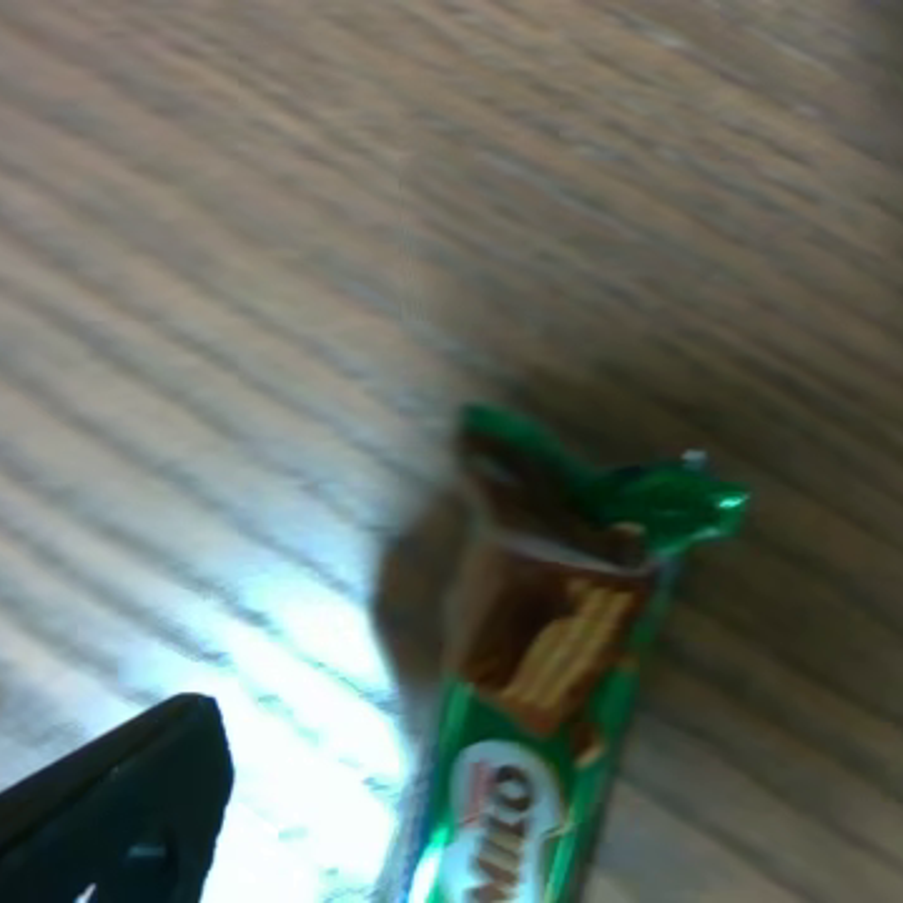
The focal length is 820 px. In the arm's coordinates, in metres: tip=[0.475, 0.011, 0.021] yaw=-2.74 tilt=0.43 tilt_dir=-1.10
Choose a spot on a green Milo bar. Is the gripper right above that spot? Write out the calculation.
Green Milo bar: at (585, 535)
Where the gripper would land: (558, 721)
Error right in the picture ≈ 0.003 m
Error up in the picture ≈ 0.023 m
Picture right, in the arm's axes = (cos(yaw), sin(yaw)) = (cos(-2.74), sin(-2.74)) = (-0.920, -0.391)
Picture up, in the arm's axes = (-sin(yaw), cos(yaw)) = (0.391, -0.920)
Move = error right × picture right + error up × picture up = 0.003 × (-0.920, -0.391) + 0.023 × (0.391, -0.920) = (0.006, -0.022) m
New position = tip + move = (0.475, 0.011) + (0.006, -0.022) = (0.481, -0.011) m
Length of the move = √(0.006² + (-0.022)²) = 0.023 m
Lined up (within 0.02 m)? 0.023 ≥ 0.02, so no
